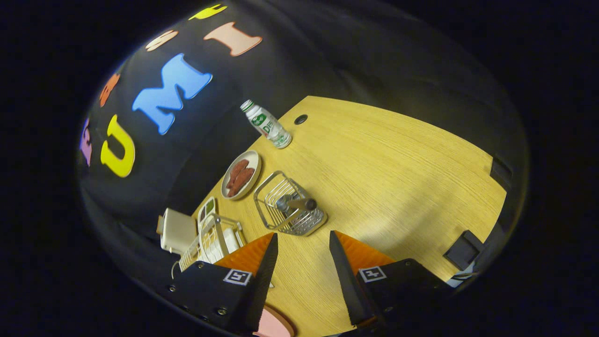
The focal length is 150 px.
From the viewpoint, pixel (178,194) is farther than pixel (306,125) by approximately 10.4 centimeters.
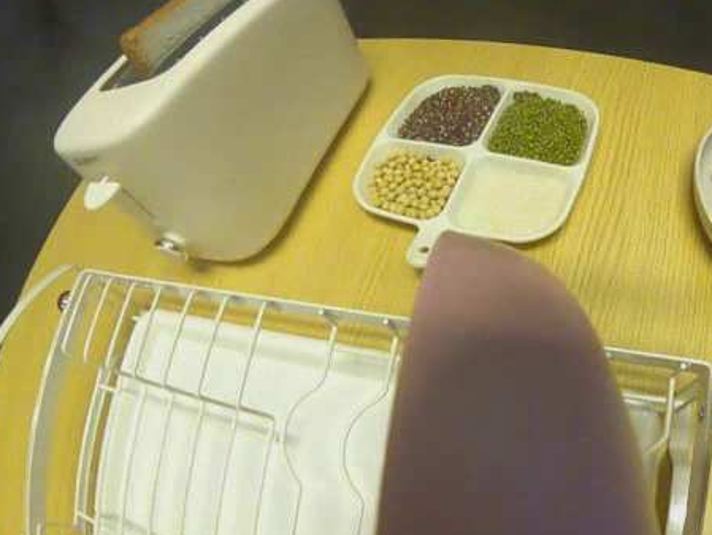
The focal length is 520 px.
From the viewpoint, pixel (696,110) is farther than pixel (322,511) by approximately 7.4 centimeters.
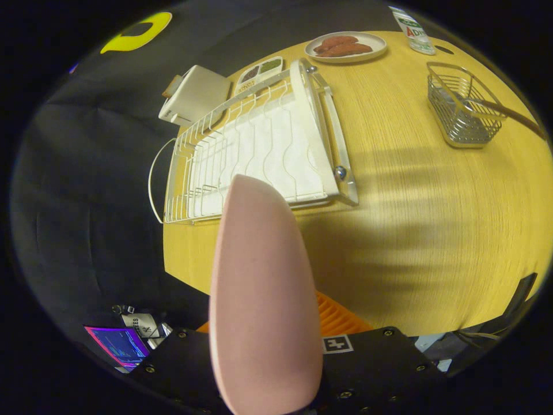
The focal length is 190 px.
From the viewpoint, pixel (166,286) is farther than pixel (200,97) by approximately 47.7 centimeters.
